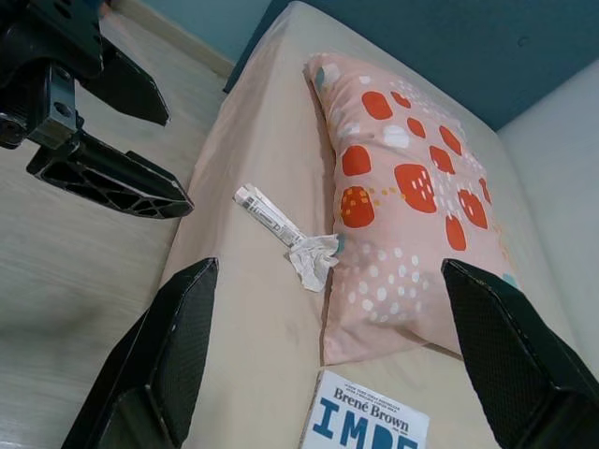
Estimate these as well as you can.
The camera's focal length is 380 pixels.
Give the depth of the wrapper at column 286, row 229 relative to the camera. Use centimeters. The depth is 58.1 cm.
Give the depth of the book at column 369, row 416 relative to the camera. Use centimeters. The depth is 48.4 cm.
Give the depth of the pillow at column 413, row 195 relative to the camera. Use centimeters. The depth is 58.9 cm.
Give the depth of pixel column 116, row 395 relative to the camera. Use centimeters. The depth is 6.5 cm.
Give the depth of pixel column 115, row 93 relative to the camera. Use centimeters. The depth is 22.3 cm.
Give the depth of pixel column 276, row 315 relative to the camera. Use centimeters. The depth is 51.1 cm.
